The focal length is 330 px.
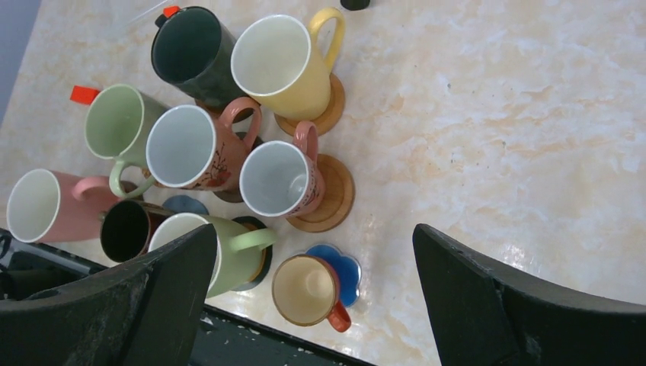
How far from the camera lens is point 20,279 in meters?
0.421

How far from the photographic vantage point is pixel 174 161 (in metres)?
0.339

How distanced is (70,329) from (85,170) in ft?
1.768

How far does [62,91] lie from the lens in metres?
0.542

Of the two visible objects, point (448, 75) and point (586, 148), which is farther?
point (448, 75)

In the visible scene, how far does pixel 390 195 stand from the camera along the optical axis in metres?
0.356

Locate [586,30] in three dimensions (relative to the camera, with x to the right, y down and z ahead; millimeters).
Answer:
(262, -154, 324)

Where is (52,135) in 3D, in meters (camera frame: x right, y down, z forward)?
(-0.443, -0.082, 0.532)

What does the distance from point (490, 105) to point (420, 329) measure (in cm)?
23.9

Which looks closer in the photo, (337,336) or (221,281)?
(221,281)

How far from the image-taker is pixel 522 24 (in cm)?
34.3

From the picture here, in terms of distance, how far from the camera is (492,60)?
34.6 cm

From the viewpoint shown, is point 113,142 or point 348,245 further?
point 113,142

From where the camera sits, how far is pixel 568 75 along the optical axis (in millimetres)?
323

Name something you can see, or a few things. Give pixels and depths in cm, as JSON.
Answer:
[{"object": "blue scalloped coaster", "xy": [346, 268], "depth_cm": 35.5}, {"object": "yellow cup", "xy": [280, 65], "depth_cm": 34.7}, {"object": "orange cup", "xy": [309, 290], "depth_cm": 32.5}]

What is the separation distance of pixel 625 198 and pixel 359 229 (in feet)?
0.805

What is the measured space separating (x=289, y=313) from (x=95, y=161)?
395mm

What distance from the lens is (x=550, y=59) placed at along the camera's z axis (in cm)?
33.0
